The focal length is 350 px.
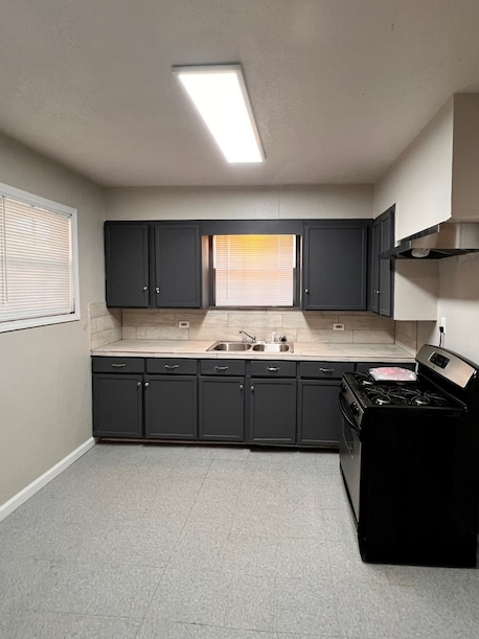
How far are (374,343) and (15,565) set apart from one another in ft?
10.8

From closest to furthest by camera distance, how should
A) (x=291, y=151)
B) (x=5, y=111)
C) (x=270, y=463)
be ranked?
(x=5, y=111) → (x=291, y=151) → (x=270, y=463)

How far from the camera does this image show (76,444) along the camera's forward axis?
11.0 feet

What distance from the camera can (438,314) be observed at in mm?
2632

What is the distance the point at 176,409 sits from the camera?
346cm

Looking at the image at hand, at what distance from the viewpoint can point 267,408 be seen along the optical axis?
10.9 ft

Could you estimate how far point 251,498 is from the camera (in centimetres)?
265

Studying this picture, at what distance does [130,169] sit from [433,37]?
253cm

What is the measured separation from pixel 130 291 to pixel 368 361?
97.6 inches

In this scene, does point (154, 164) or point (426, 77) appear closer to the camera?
point (426, 77)

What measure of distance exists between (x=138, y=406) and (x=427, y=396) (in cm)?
255

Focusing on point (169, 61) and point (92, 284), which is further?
point (92, 284)

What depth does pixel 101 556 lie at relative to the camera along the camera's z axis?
2137 mm

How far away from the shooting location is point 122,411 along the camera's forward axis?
139 inches

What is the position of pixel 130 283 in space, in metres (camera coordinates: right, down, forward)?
(-1.13, -0.39, 3.75)

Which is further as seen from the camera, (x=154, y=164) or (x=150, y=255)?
(x=150, y=255)

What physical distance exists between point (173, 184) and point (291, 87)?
2093mm

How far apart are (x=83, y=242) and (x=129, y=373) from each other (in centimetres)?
132

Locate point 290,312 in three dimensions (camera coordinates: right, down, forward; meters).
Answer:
(0.57, -0.09, 3.84)

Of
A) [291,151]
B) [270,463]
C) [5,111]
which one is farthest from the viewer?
[270,463]

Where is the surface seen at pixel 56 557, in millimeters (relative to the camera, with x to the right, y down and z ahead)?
(-1024, 1341, 2147)

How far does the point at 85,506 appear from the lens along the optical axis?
262 cm

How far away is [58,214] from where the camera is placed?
3044 millimetres
